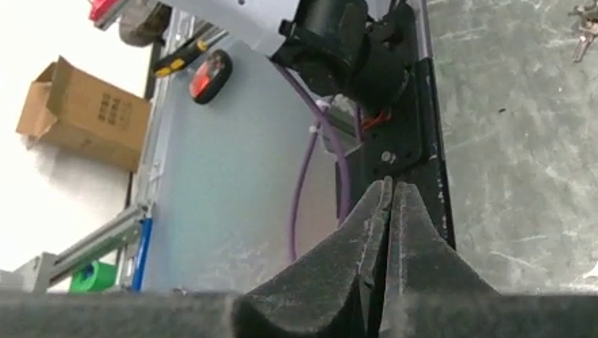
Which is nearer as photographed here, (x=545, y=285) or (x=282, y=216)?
(x=545, y=285)

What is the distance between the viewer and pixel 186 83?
100.5 centimetres

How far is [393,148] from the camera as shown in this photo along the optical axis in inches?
21.79

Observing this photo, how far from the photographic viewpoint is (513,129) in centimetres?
46.0

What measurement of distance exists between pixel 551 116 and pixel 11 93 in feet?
9.573

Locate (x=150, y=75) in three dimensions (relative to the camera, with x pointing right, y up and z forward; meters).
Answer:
(-0.818, 0.540, 3.517)

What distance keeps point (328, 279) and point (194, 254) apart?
0.708 m

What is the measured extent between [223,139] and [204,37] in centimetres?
27.1

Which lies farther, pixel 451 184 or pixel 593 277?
pixel 451 184

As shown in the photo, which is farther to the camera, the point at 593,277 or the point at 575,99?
the point at 575,99

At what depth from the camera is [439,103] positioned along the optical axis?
0.539m

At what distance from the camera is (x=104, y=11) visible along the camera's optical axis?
1.468 m

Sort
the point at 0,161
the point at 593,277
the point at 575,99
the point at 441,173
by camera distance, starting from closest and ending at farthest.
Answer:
the point at 593,277
the point at 575,99
the point at 441,173
the point at 0,161

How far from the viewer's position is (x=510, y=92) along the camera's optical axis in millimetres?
475

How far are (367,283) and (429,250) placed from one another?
0.017 meters

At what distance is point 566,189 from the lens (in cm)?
40.3

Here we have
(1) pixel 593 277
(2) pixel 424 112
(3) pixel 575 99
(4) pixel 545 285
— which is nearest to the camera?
(1) pixel 593 277

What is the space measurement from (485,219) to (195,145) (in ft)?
1.759

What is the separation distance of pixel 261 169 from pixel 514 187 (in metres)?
0.358

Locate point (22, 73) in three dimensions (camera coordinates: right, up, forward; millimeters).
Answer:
(-1273, 458, 3021)

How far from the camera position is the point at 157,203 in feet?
3.005

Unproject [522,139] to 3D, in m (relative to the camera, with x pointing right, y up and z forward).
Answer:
(0.179, 0.022, 0.449)

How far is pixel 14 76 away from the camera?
2991 millimetres
